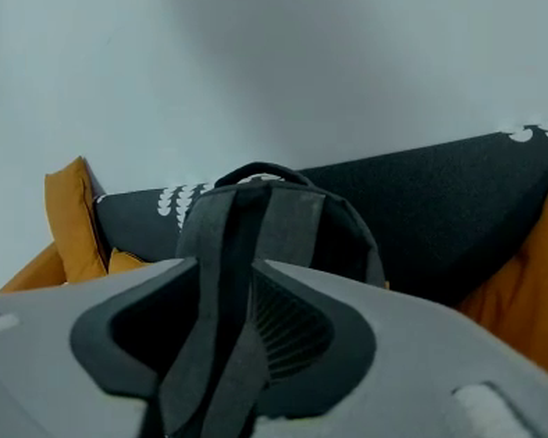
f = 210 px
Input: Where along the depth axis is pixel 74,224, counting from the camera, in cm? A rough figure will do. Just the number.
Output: 55
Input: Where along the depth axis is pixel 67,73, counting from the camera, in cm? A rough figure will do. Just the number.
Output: 29
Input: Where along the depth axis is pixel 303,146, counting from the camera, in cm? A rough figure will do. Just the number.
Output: 32
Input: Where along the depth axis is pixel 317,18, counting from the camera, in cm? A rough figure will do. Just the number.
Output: 19
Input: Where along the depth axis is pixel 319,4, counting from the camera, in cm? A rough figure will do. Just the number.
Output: 18
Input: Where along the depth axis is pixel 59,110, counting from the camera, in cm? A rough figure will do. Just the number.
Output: 38
